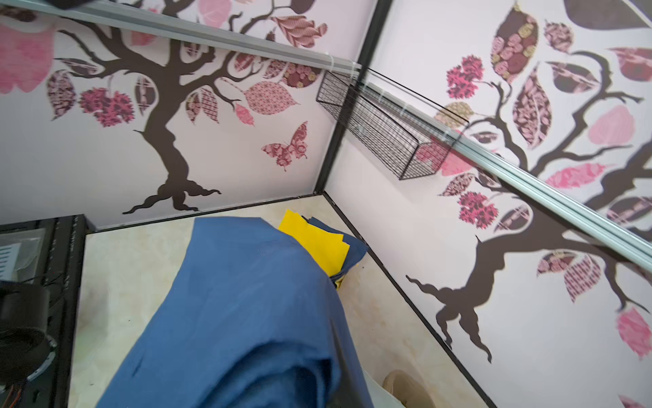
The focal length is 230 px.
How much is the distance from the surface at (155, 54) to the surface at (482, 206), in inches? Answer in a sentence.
The distance of the surface at (155, 54) from the surface at (482, 206) is about 30.7 inches.

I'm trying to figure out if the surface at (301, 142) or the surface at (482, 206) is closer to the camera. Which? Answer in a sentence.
Between the surface at (482, 206) and the surface at (301, 142), the nearer to the camera turns out to be the surface at (482, 206).

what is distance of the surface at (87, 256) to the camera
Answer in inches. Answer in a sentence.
Looking through the camera, the surface at (87, 256) is about 19.7 inches away.

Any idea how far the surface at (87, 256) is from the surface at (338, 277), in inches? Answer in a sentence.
The distance from the surface at (87, 256) to the surface at (338, 277) is 22.4 inches.

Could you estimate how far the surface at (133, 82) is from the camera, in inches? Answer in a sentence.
The camera sees the surface at (133, 82) at a depth of 18.7 inches.

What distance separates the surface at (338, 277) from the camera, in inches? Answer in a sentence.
The surface at (338, 277) lies at roughly 23.1 inches from the camera.

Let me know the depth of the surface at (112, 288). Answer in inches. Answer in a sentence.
Relative to the camera, the surface at (112, 288) sits at a depth of 18.5 inches.

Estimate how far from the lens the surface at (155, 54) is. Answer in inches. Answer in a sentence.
Seen from the camera, the surface at (155, 54) lies at a depth of 18.4 inches.

